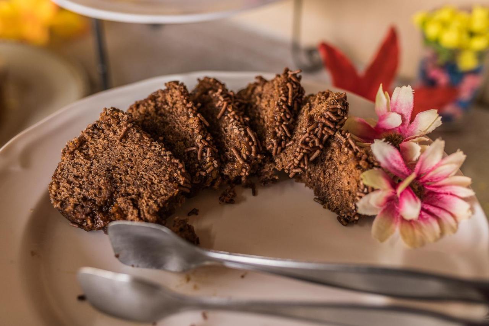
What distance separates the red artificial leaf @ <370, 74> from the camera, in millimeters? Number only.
472
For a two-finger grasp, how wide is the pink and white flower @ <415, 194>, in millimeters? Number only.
64
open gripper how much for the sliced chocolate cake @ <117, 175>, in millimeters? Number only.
75
